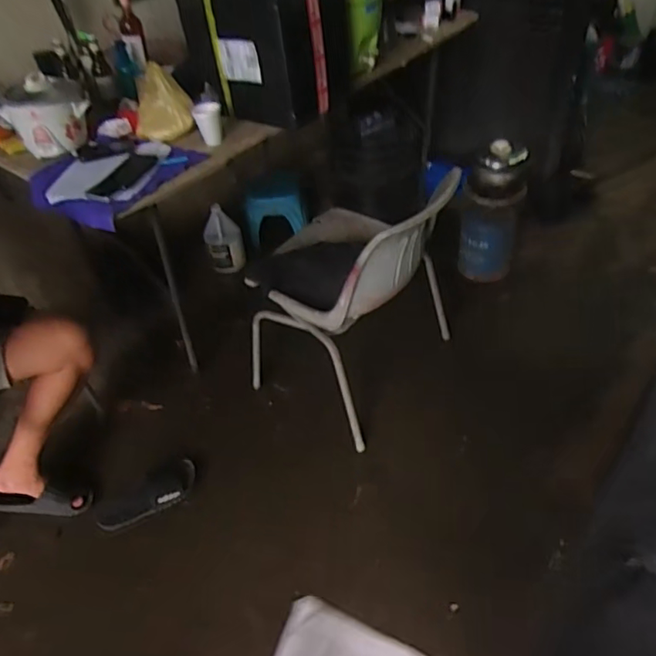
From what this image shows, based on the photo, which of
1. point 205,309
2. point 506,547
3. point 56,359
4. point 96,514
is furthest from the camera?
point 205,309

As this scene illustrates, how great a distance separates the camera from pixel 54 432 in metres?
1.641

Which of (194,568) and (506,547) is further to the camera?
(506,547)

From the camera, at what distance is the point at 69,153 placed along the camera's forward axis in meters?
1.635

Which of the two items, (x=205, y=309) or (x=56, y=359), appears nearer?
(x=56, y=359)

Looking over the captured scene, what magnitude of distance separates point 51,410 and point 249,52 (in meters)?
1.108

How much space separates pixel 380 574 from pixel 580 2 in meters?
2.287

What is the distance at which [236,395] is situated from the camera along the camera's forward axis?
1.923 meters

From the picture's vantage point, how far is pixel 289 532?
1.656 metres

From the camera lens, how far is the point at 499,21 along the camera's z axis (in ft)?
7.482

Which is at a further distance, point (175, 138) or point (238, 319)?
point (238, 319)

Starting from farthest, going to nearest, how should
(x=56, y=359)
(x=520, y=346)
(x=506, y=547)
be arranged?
(x=520, y=346) → (x=506, y=547) → (x=56, y=359)

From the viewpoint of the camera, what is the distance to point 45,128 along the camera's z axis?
153.2cm

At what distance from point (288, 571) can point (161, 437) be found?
61.1 centimetres

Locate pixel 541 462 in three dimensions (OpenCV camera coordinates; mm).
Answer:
(743, 469, 1994)

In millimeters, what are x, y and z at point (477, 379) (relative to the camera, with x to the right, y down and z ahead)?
(575, 198, 2205)

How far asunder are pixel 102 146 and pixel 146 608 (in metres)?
1.304

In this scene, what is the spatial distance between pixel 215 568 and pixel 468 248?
1.496 meters

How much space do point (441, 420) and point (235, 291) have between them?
87.3 centimetres

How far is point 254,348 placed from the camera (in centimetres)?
186.8

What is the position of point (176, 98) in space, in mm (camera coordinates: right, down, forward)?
(-432, -653, 1629)

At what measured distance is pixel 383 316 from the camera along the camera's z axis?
1.912 meters

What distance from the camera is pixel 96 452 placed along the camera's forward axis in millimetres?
1737
